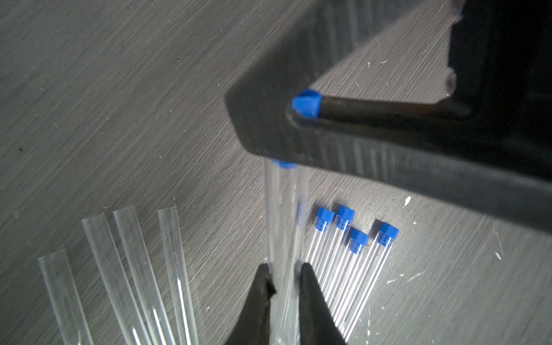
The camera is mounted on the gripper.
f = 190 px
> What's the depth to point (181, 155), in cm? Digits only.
19.1
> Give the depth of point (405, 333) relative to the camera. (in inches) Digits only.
7.7
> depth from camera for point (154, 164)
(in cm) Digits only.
18.7
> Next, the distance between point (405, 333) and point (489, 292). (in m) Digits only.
0.102
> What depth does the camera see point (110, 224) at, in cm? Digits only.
18.3
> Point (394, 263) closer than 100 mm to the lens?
No
